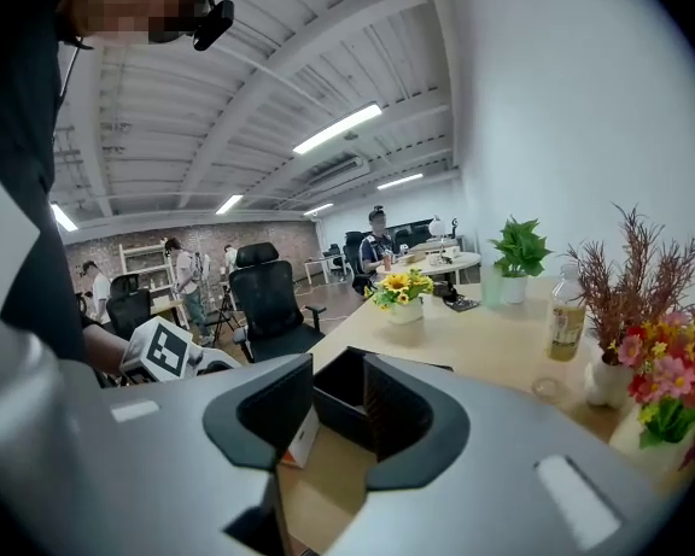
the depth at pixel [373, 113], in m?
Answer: 1.50 m
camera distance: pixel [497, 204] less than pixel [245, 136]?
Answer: yes
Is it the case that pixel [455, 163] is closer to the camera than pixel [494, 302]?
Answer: no
